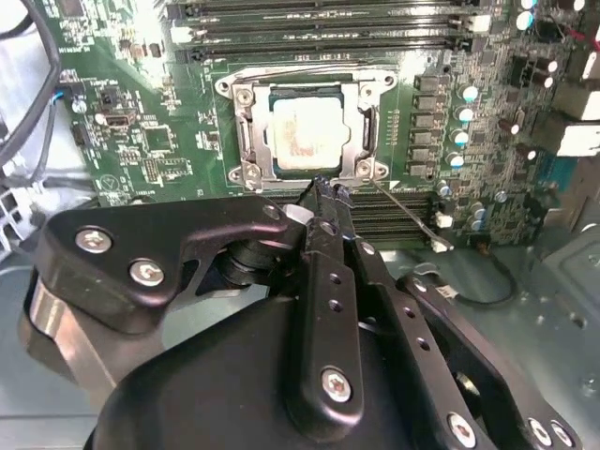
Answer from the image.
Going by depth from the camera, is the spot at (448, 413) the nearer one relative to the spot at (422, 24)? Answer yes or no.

Yes

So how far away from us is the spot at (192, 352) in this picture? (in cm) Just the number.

6.4

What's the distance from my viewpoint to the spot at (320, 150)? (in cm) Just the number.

22.3

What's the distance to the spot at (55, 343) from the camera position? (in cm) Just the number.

7.3

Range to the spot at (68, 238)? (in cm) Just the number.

6.7

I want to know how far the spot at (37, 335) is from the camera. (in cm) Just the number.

7.4

